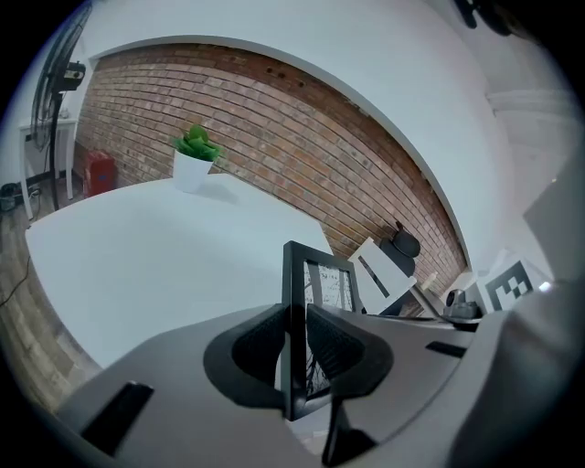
With the surface at (194, 239) set to zero depth, the surface at (412, 189) sits at 557mm.
Checking the surface at (286, 116) against the surface at (242, 304), the one with less depth is the surface at (242, 304).
The picture puts the surface at (175, 231) at a depth of 197mm.
The depth at the surface at (280, 115) is 582mm.
Measured from the camera, the surface at (337, 157) is 687mm away.
Going straight from the surface at (194, 239) to the surface at (242, 304) covers 144mm.
Measured in 3D, the distance from the surface at (175, 231) to the surface at (337, 157) is 787mm.
